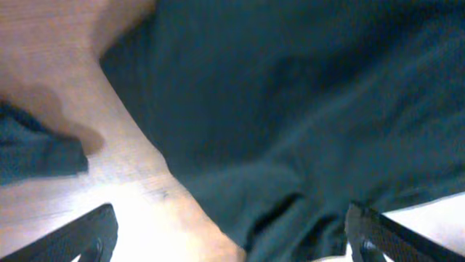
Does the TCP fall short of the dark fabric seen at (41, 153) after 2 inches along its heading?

yes

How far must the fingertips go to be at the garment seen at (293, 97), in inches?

about 6.8 inches

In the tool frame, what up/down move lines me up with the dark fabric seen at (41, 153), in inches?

1.5 inches down

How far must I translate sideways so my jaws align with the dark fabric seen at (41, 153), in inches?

6.8 inches left

